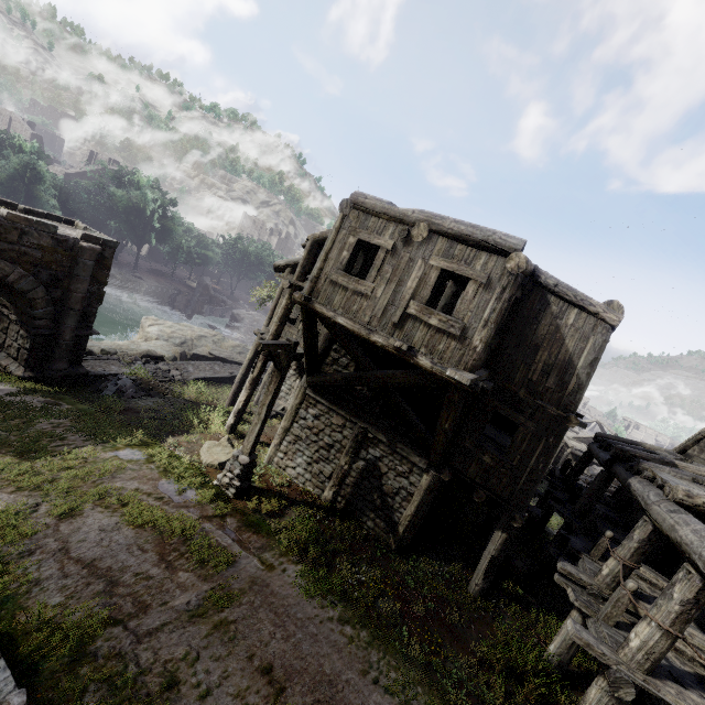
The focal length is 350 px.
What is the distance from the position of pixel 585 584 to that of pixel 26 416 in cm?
1496

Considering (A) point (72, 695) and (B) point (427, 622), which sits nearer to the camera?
(A) point (72, 695)

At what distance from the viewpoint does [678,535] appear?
19.6ft

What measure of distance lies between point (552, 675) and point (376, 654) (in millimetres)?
4048

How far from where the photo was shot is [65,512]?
721 centimetres

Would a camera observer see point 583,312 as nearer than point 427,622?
No

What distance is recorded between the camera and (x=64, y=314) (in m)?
12.9

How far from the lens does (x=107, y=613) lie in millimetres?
5613

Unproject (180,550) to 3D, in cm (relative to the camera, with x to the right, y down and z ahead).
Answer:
(-359, 412, 735)

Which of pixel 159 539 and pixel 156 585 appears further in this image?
pixel 159 539

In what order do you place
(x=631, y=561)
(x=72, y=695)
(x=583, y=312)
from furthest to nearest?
(x=583, y=312) → (x=631, y=561) → (x=72, y=695)

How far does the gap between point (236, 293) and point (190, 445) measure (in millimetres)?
68727

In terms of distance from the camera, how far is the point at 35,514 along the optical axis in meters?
6.94

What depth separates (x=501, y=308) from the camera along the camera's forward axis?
24.3 feet

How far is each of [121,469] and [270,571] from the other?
15.6 ft

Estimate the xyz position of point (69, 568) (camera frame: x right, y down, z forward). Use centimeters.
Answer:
(-492, 377, 614)

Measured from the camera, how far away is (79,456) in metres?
9.08

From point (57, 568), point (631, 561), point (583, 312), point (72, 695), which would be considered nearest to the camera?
point (72, 695)

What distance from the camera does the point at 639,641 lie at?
5453mm

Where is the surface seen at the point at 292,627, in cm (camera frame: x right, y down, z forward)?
(-112, 513, 658)

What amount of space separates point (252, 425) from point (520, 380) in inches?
288

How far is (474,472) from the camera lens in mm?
9586

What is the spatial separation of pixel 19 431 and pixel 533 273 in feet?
45.8
